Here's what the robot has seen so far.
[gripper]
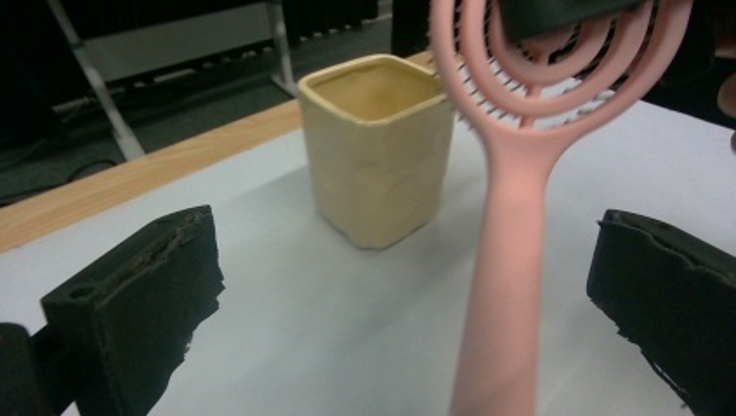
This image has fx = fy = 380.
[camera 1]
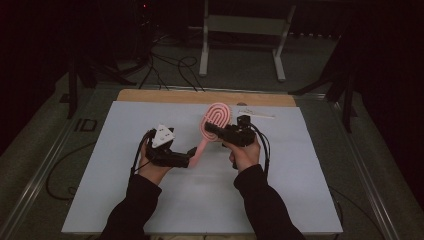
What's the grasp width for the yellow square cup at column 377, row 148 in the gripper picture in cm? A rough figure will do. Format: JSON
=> {"value_cm": 10}
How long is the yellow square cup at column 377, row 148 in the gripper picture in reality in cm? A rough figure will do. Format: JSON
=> {"value_cm": 13}
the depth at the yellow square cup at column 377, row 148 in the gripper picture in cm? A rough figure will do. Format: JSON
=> {"value_cm": 21}
